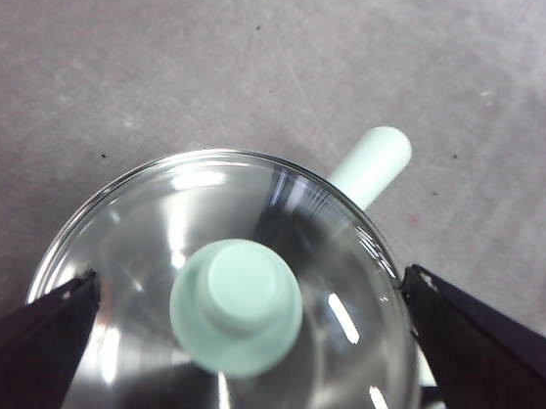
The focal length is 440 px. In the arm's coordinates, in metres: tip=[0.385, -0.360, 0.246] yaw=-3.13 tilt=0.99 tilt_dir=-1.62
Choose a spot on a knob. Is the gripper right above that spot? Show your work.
Knob: pixel (237, 304)
Where the gripper would land: (249, 316)
Error right in the image ~ -0.004 m
Error up in the image ~ 0.003 m
Image right, in the arm's axes = (cos(yaw), sin(yaw)) = (cos(-3.13), sin(-3.13)) = (-1.000, -0.012)
Image up, in the arm's axes = (-sin(yaw), cos(yaw)) = (0.012, -1.000)
Move = error right * image right + error up * image up = -0.004 * (-1.000, -0.012) + 0.003 * (0.012, -1.000) = (0.004, -0.003) m
New position = tip + move = (0.385, -0.360) + (0.004, -0.003) = (0.389, -0.363) m
Distance to move = sqrt(0.004**2 + (-0.003)**2) = 0.005 m
Lined up (within 0.02 m)? 0.005 < 0.02, so yes
